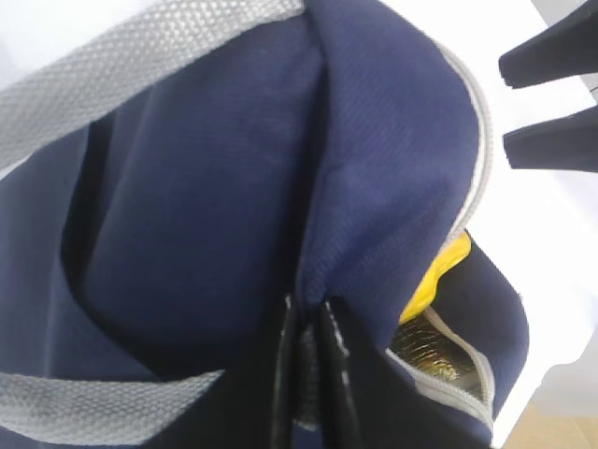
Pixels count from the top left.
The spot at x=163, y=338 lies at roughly 11.6 cm from the camera.
